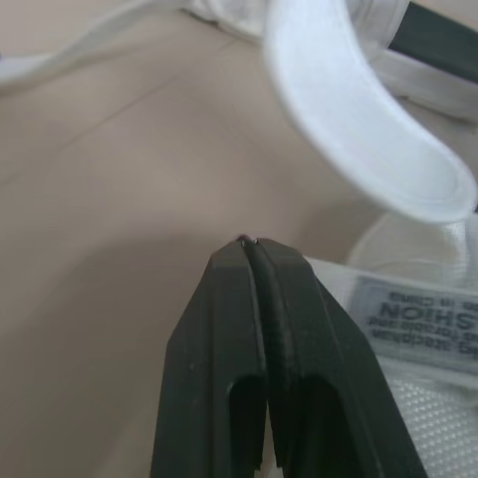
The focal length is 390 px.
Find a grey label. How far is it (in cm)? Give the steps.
Pixel: (471, 334)
Endpoints: (438, 366), (449, 293)
Apparent size = √((449 − 438)² + (366 − 293)²) = 74 px
Actual size ≈ 1.5 cm
Distance = focal length × actual size ÷ apparent size = 390 × 1.5 ÷ 74 = 7.9 cm
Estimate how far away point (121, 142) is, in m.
0.135
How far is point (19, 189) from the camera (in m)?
0.111
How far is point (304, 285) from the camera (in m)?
0.070
